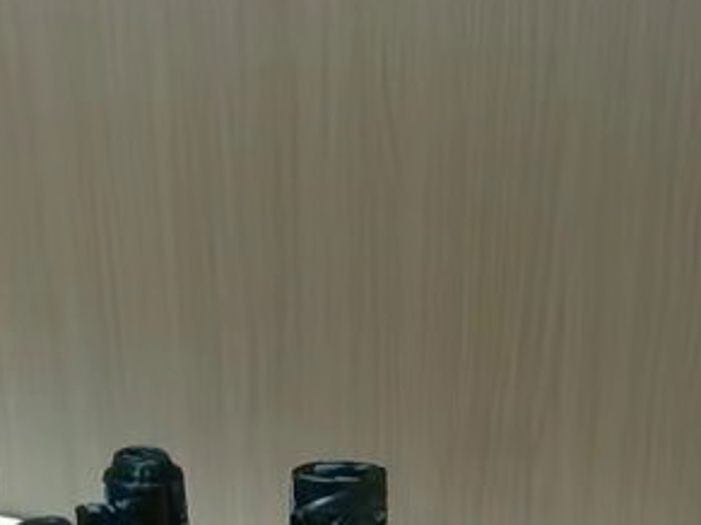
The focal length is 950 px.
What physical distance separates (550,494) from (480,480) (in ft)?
0.148

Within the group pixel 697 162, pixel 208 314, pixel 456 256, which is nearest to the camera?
pixel 697 162

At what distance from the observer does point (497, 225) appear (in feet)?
1.838

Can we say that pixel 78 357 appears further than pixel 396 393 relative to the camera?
Yes

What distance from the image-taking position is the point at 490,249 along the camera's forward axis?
1.851 ft

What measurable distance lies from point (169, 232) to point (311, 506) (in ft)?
0.896

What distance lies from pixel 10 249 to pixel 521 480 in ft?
1.270

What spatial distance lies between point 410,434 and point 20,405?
11.78 inches

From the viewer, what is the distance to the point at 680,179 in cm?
51.7

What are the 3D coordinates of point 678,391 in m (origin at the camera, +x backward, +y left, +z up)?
(-0.541, -0.190, -0.075)

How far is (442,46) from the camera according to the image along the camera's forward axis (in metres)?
0.552

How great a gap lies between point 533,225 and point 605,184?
0.153ft

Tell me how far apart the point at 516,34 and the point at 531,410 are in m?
0.220

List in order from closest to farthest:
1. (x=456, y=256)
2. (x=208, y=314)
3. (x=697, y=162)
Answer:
(x=697, y=162)
(x=456, y=256)
(x=208, y=314)

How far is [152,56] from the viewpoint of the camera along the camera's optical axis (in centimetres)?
61.5

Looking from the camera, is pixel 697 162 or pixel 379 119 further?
pixel 379 119

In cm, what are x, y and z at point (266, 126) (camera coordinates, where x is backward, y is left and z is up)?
(-59.8, 5.2, 8.2)

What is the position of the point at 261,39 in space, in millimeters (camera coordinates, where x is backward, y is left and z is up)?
(-589, 53, 132)

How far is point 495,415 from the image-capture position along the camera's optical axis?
1.917ft

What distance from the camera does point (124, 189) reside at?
640mm

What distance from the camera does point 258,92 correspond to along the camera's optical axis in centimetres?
59.6

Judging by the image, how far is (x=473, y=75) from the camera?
54.8cm

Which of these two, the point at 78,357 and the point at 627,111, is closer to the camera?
the point at 627,111
